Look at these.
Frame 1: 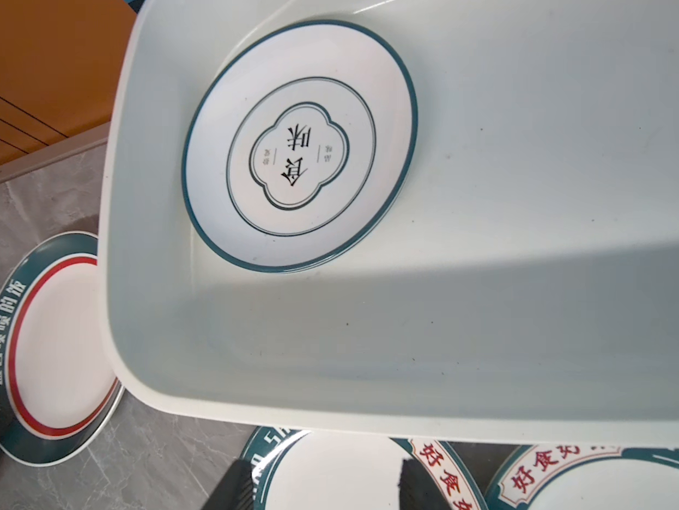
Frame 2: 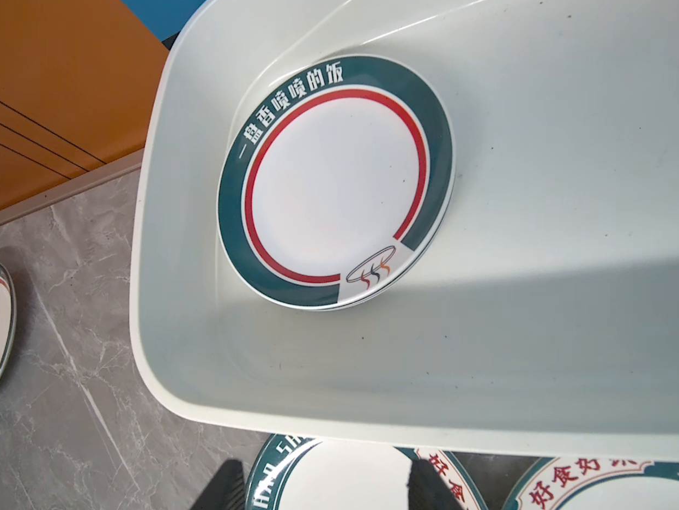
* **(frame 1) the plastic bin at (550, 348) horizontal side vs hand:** right
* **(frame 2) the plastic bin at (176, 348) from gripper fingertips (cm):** 20.6
